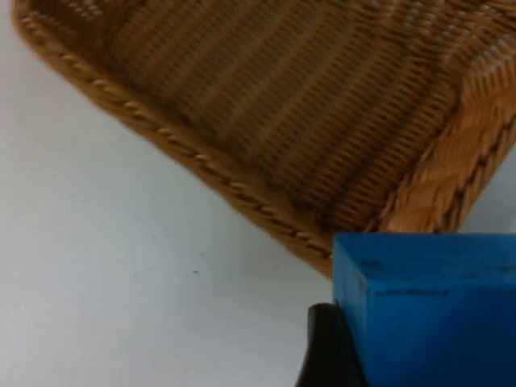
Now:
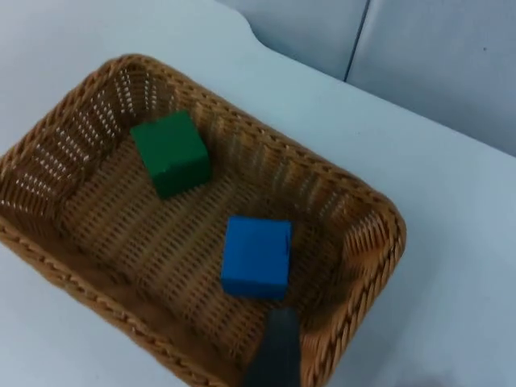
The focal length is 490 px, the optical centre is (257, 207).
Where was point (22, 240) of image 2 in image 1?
[68, 56]
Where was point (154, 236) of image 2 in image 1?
[223, 74]
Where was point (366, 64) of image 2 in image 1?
out of view
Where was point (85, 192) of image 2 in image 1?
[141, 19]
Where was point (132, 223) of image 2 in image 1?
[197, 58]
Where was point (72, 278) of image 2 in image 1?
[130, 104]
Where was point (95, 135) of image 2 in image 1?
out of view
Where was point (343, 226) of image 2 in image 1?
[468, 57]
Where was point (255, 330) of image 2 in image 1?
[347, 186]
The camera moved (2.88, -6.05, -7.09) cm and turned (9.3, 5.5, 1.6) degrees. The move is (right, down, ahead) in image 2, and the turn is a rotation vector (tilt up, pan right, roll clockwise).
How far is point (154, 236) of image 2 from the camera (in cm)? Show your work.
Match in image 1: (223, 74)
Lens distortion: small
Without the rotation = (223, 74) rotated by (-9.3, -5.5, -1.6) degrees = (174, 157)
Disparity in y = 157 - 236 = -79 px
Pixels from centre = 157 - 207 = -50 px
Depth = (focal length × move down - pixels from centre × move ahead) / disparity = (490 × (-6.05) - (-50) × (-7.09)) / (-79) = (-2964.5 - 354.5) / (-79) = -3319 / (-79) = 42.0 cm
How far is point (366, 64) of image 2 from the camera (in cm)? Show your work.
Match in image 1: out of view, so can't triangulate
Depth by eye ≈ 51.4 cm
